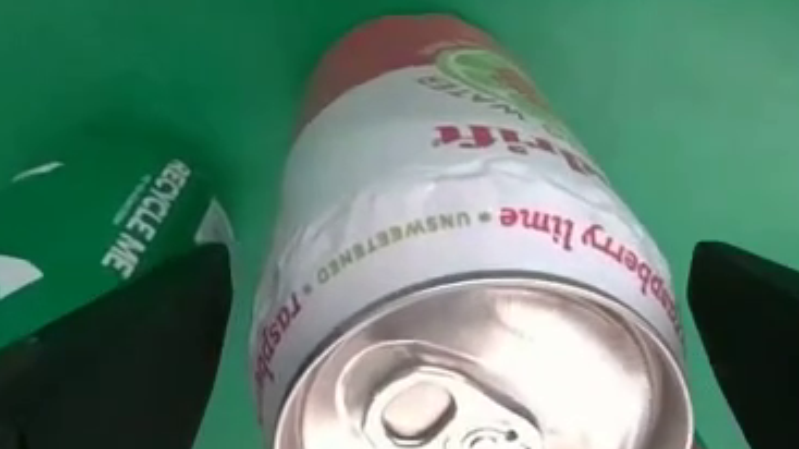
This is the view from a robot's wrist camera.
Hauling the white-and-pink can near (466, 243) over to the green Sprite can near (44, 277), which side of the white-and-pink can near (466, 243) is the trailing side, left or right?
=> right
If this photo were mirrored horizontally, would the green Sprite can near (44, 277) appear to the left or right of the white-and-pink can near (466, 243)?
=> right
